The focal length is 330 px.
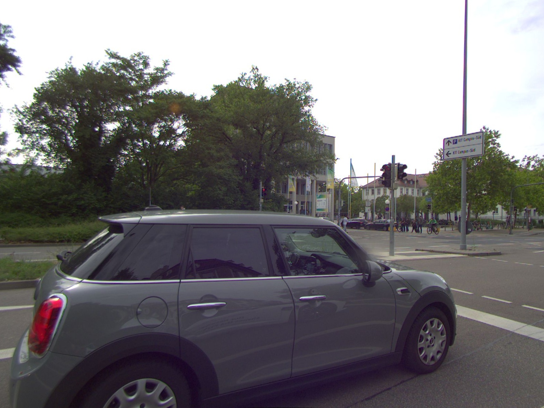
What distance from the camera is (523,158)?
50.4 meters

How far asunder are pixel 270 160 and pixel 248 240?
33495mm

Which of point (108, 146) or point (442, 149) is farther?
point (108, 146)

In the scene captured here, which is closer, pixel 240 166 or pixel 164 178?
pixel 164 178

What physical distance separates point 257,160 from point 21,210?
68.3 ft

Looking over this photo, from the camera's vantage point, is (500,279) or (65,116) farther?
(65,116)

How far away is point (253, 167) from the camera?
3577 cm

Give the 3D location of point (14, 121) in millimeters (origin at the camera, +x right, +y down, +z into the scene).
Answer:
(-15549, -4761, 20671)

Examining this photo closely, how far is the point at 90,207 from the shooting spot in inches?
887

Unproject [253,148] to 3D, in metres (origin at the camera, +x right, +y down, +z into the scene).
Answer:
(-1.79, -5.31, 33.51)

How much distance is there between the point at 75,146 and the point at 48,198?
3809 millimetres

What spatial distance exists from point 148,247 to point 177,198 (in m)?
22.9

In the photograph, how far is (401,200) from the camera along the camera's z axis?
65.4 metres

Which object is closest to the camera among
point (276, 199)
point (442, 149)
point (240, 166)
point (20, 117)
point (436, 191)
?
point (442, 149)

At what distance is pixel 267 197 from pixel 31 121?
2006 cm

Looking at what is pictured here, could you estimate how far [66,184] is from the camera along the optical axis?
78.3 feet

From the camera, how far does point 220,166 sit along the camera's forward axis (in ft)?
87.8

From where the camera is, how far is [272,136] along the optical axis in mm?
37533

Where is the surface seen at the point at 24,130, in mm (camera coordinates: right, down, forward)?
(-15161, -4343, 20956)

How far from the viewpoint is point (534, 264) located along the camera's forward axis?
988 cm

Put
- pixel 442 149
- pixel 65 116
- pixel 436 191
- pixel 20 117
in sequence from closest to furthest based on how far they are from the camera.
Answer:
1. pixel 442 149
2. pixel 20 117
3. pixel 65 116
4. pixel 436 191

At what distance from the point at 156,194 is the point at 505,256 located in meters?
21.3

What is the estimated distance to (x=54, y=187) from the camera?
21142 millimetres
